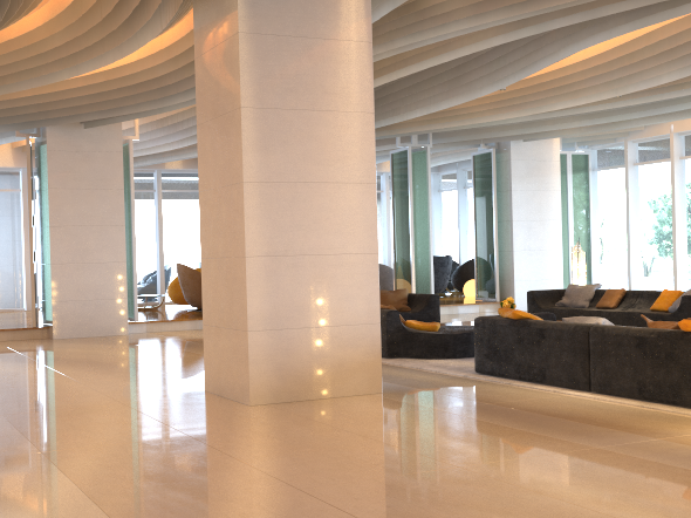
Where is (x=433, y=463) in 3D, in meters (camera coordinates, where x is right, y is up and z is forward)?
(0.52, -1.20, 6.06)

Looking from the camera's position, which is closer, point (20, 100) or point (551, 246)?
point (20, 100)

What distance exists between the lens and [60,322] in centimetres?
1748

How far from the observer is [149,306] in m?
24.6

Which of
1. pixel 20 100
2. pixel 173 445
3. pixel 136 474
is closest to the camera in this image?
pixel 136 474

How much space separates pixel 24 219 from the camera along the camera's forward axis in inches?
963

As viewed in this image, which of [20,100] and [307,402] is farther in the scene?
[20,100]

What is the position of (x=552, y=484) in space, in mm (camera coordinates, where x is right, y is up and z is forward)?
(1085, -1183, 5399)

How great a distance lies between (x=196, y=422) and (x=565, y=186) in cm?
1594

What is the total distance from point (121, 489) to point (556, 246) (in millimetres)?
17132

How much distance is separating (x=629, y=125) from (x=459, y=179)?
29.7 ft

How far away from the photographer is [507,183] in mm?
21431

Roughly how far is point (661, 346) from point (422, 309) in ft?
28.2

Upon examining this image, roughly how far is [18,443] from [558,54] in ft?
26.0

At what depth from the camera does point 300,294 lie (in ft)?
29.3

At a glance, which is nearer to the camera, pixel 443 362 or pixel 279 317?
pixel 279 317

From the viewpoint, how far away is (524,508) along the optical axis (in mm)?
4928

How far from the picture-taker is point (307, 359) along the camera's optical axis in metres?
8.96

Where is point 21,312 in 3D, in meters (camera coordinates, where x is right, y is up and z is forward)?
(-7.24, -1.20, 23.59)

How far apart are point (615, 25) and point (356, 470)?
682 cm

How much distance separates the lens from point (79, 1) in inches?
437

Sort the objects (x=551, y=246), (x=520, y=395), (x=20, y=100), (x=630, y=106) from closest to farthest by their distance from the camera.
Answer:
1. (x=520, y=395)
2. (x=20, y=100)
3. (x=630, y=106)
4. (x=551, y=246)

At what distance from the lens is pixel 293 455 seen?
6.48 meters
